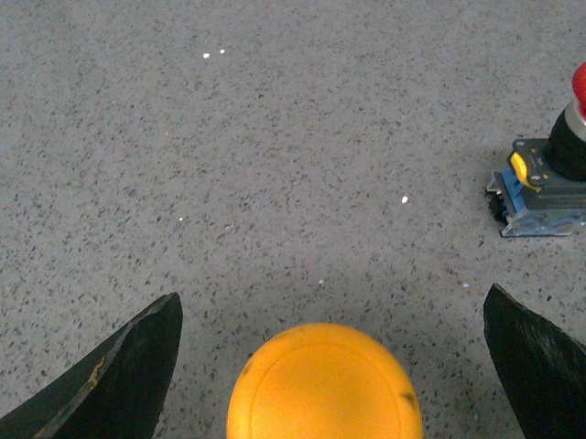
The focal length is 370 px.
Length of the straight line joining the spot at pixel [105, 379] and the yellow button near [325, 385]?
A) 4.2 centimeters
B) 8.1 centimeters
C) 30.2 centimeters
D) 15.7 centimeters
A)
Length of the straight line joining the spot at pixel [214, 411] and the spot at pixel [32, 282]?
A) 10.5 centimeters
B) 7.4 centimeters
A)
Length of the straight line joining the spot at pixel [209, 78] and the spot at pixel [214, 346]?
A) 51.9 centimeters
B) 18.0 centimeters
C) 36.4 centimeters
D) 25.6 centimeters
B)
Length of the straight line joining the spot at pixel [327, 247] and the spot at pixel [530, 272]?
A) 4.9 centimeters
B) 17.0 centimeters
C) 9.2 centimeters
C)
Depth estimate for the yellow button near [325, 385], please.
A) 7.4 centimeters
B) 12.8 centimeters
A)
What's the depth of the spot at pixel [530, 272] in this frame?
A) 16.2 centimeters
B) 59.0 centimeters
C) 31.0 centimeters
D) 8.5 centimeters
A)
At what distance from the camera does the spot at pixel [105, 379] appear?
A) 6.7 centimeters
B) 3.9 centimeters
A)
